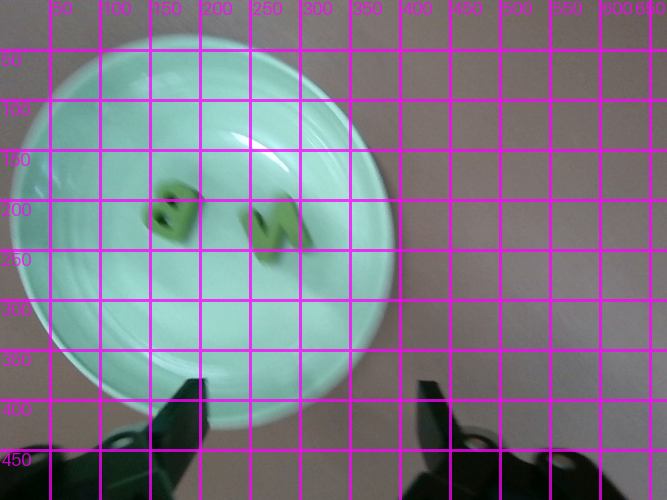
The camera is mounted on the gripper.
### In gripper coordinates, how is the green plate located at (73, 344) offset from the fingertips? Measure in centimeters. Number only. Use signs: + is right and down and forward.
(-13.8, -0.6, 6.1)

